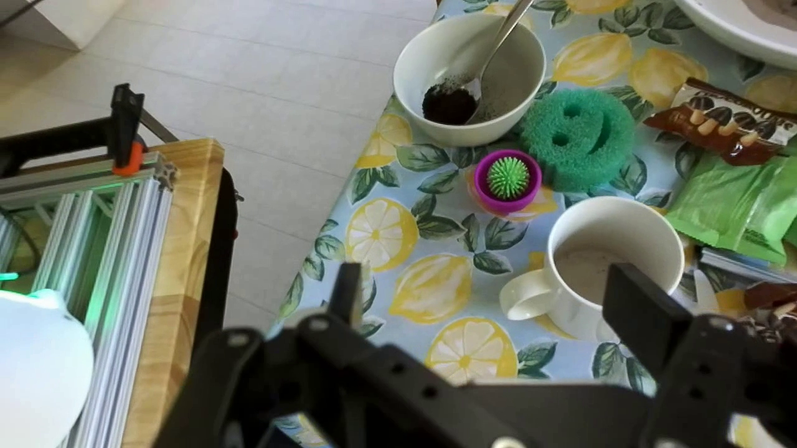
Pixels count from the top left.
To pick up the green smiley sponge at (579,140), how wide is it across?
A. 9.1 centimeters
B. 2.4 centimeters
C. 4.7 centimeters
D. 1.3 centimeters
A
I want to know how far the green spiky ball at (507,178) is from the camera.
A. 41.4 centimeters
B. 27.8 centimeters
A
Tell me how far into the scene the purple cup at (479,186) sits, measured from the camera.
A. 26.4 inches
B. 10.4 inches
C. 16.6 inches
C
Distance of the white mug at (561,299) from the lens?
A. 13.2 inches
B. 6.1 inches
A
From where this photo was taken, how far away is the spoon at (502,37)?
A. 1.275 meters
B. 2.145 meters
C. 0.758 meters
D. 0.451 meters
D
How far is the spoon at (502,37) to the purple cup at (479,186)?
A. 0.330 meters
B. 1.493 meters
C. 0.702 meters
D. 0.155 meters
D
